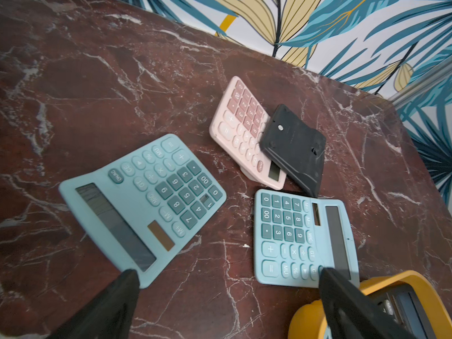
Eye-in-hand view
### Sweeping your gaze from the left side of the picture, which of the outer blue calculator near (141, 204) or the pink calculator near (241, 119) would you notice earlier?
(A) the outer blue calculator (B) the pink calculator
A

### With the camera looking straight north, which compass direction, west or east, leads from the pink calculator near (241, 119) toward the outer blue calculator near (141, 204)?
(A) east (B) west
B

